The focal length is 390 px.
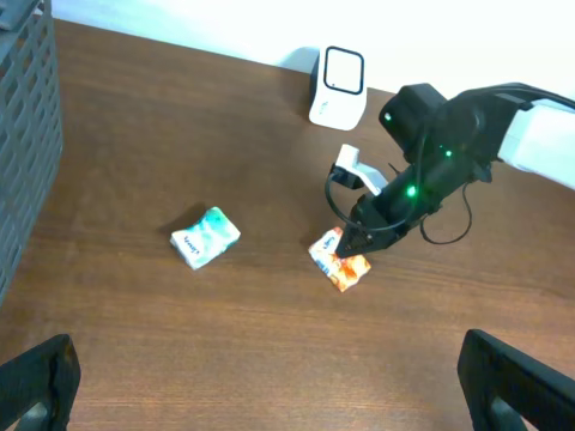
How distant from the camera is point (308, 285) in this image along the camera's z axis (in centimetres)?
52.8

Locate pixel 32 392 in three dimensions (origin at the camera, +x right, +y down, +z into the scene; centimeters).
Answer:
(-5.1, 3.6, 7.5)

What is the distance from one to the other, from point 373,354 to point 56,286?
0.393 meters

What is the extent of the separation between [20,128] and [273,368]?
36.1 cm

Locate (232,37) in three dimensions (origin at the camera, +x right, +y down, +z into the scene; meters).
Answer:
(-0.099, -0.320, 0.696)

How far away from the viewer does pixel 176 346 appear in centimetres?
43.9

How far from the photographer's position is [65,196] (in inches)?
19.25

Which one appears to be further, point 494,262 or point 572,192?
point 572,192

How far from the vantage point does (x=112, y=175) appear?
1.722 ft

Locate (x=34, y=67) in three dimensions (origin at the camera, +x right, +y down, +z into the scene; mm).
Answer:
(-220, -128, 326)

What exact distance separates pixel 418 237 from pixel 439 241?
0.121 ft

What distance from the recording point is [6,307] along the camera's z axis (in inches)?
16.02

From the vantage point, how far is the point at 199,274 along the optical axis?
1.607ft

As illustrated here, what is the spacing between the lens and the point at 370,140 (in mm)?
713

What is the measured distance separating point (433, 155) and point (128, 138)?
0.418 metres

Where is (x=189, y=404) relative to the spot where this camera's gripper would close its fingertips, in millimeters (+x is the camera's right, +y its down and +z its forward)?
(-101, 170, 318)

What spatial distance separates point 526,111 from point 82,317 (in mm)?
492

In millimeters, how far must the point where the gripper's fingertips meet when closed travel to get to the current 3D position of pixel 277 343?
400

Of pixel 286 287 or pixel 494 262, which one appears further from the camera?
pixel 494 262

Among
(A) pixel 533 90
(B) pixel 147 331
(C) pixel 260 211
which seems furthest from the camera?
(C) pixel 260 211

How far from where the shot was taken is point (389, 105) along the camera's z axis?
0.473 m

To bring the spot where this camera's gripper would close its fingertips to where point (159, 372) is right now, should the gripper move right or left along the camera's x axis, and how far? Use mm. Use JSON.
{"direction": "left", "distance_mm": 136}

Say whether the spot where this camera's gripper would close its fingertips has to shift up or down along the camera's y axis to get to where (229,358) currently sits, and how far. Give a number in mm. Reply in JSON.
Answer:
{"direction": "down", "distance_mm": 133}

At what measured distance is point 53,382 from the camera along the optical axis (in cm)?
8.2

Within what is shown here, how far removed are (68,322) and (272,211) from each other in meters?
0.296

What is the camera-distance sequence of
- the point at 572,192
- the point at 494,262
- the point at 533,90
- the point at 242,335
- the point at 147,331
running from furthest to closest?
the point at 572,192 → the point at 494,262 → the point at 242,335 → the point at 147,331 → the point at 533,90

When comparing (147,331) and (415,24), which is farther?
(415,24)
